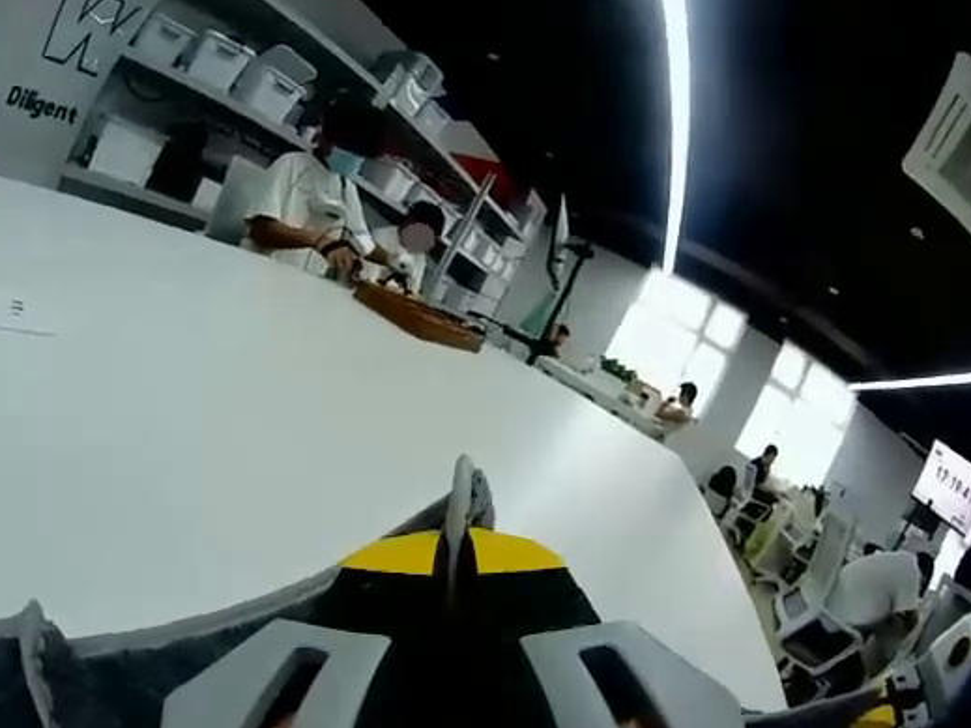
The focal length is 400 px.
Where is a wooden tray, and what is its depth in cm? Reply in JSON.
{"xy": [414, 317], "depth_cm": 92.8}
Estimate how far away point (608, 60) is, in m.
1.999
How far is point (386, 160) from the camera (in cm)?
257.6
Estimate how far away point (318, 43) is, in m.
1.549
